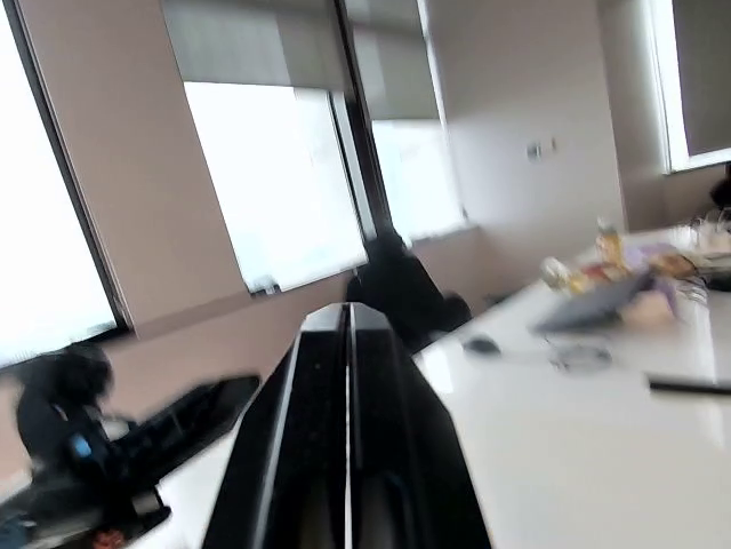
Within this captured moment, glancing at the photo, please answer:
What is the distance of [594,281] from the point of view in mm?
1048

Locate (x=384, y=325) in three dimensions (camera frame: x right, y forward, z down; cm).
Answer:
(0.7, 7.9, 0.7)

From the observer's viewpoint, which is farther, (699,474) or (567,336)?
(567,336)

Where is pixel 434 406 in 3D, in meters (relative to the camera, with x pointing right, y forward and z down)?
(0.015, 0.064, 0.021)

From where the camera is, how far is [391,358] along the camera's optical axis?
0.225ft

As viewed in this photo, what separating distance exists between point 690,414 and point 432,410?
62.3 centimetres

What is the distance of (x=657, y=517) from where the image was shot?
0.348m

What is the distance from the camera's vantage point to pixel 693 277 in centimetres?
91.9

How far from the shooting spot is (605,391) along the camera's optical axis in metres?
0.576

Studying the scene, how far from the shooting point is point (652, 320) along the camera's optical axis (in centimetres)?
77.4

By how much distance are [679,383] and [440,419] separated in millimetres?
693

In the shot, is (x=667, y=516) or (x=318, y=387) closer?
(x=318, y=387)

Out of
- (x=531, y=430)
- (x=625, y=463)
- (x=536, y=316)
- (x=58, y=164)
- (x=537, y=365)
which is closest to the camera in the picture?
(x=625, y=463)

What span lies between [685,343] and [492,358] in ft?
1.133

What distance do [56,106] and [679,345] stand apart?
187.9 centimetres

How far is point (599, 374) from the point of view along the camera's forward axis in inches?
24.84

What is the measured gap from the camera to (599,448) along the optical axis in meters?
0.460

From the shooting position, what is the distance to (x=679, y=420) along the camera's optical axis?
1.539 feet

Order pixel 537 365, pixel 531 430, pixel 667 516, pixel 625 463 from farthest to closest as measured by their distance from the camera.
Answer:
pixel 537 365, pixel 531 430, pixel 625 463, pixel 667 516

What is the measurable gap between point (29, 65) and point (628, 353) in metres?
1.925

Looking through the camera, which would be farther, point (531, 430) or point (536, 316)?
point (536, 316)

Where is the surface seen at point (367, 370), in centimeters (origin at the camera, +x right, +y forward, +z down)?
(0.2, 6.6, 1.4)

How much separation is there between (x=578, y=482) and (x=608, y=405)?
184mm
